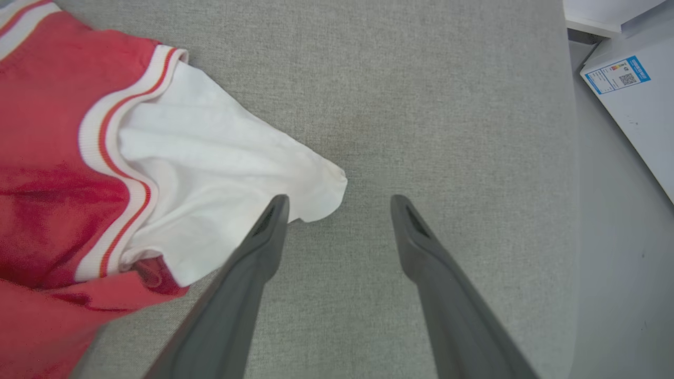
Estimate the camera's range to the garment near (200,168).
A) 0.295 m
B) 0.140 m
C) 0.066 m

B

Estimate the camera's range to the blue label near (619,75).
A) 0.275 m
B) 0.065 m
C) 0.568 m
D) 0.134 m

C

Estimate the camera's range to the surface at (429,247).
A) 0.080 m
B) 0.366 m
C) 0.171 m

A

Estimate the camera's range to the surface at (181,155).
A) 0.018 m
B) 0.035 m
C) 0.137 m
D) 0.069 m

C

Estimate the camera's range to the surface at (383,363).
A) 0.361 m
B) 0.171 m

B

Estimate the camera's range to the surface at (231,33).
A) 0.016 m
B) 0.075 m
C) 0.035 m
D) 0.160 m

D

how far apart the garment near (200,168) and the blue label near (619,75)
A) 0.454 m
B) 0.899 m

B

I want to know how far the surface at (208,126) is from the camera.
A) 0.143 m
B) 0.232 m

A

